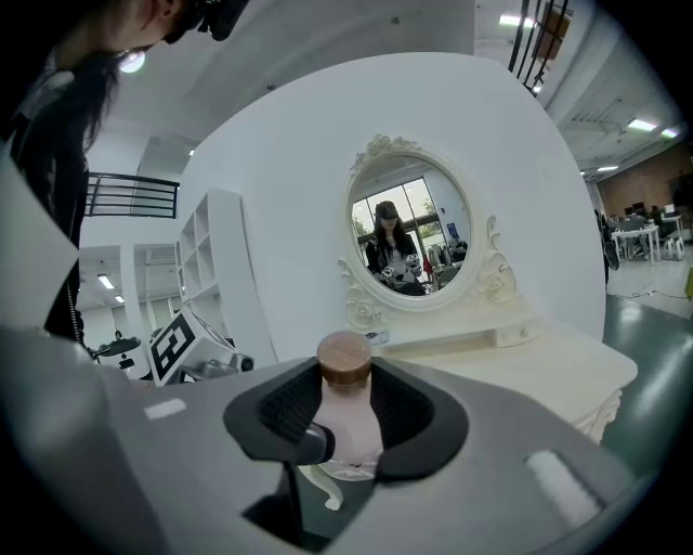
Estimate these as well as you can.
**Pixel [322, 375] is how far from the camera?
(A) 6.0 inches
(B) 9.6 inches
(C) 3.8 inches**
(C) 3.8 inches

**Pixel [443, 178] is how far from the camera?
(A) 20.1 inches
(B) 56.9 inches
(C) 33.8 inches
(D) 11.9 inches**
(A) 20.1 inches

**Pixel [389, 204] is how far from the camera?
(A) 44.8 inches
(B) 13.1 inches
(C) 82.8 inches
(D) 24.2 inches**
(D) 24.2 inches

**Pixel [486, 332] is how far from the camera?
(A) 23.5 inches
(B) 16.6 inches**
(B) 16.6 inches

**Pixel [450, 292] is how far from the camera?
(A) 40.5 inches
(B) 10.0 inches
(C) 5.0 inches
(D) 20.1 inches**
(D) 20.1 inches

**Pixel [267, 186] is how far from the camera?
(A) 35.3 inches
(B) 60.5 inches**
(A) 35.3 inches

